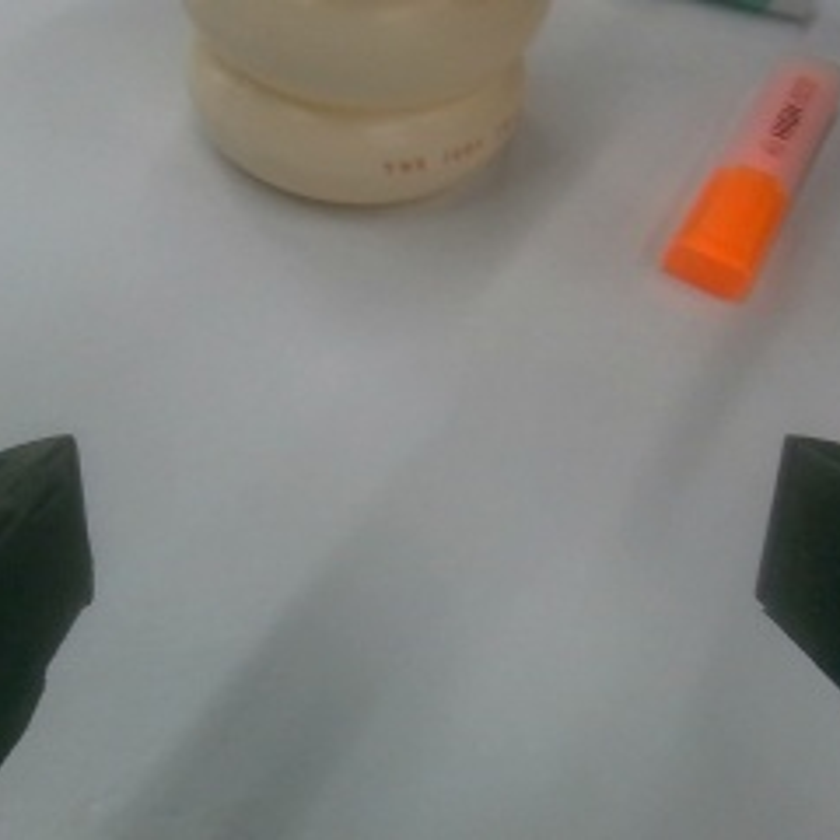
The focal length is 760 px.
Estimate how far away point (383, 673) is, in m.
0.155
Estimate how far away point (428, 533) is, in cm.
17.2
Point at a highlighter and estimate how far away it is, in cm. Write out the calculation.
Pixel: (719, 243)
Endpoints: (724, 155), (797, 190)
Apparent span = √((797 − 724)² + (190 − 155)²) = 81 px
True span ≈ 2.3 cm
Depth = focal length × true span ÷ apparent span = 760 × 2.3 ÷ 81 = 21.6 cm
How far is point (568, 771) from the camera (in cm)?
14.7
